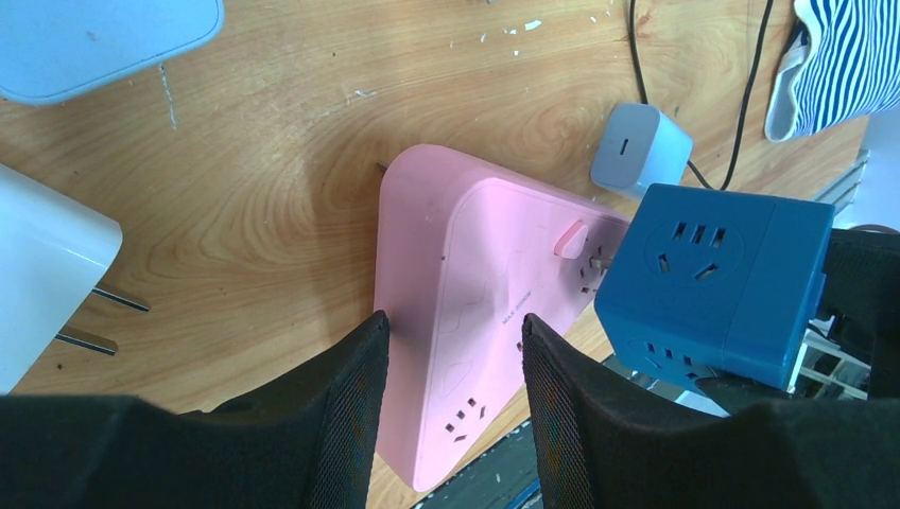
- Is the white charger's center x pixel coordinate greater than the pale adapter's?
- no
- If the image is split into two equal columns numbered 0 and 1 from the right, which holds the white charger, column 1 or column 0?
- column 1
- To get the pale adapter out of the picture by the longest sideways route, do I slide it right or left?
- left
